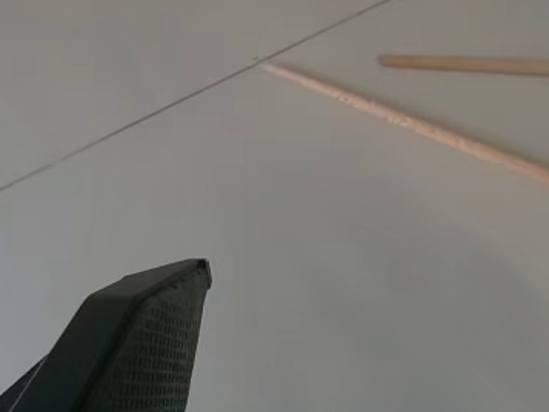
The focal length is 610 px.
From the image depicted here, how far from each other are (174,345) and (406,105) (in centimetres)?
20.9

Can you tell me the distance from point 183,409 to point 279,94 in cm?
22.0

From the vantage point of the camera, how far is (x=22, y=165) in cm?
30.9

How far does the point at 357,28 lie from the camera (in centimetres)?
31.1

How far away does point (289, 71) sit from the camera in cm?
30.0

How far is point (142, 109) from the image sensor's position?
31.1 cm

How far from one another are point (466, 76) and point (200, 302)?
212 mm

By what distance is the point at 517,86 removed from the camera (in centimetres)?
26.3

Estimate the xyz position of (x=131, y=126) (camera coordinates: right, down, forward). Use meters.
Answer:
(-0.068, -0.038, 0.308)

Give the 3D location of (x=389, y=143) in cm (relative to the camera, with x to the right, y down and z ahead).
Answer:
(5.0, -2.7, 26.1)

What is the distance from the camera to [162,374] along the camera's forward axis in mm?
83

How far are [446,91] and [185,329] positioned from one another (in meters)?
0.212

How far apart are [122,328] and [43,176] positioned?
24.6 cm

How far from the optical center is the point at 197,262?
106 millimetres

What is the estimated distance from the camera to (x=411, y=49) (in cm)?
29.4

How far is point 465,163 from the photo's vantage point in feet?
0.804

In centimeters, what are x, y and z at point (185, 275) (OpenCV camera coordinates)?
(-1.4, 1.1, 9.9)
